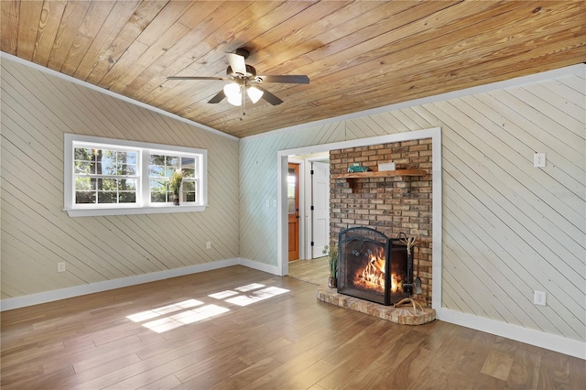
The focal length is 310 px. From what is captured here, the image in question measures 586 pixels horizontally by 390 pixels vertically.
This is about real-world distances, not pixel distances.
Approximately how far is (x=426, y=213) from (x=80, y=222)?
4537 millimetres

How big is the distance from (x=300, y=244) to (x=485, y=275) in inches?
151

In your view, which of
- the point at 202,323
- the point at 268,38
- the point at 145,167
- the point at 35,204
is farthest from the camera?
the point at 145,167

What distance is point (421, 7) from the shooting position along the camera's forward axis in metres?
2.06

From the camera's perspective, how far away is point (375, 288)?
12.0 feet

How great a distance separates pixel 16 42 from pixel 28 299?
9.90 ft

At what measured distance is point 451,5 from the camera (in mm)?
2006

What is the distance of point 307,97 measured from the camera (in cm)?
375

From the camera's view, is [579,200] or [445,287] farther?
[445,287]

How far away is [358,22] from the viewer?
7.45 ft

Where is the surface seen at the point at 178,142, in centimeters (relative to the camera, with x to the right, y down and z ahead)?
(-195, -89, 520)

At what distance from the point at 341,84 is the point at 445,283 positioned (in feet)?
8.08

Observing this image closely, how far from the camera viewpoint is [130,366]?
246cm

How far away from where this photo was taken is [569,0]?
74.4 inches

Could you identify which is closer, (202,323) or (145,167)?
(202,323)

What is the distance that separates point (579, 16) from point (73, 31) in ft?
13.4

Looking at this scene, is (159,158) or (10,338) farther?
(159,158)

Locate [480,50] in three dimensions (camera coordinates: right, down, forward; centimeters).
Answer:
(151, -117, 248)

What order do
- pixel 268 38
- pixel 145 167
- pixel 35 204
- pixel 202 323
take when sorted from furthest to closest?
pixel 145 167 > pixel 35 204 > pixel 202 323 > pixel 268 38

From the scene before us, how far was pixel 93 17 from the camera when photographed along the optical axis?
8.75 feet

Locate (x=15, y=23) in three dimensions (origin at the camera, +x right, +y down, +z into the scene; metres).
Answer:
(-2.65, -1.63, 2.92)

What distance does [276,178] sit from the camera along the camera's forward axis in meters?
5.35

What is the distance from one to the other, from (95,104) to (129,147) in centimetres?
73
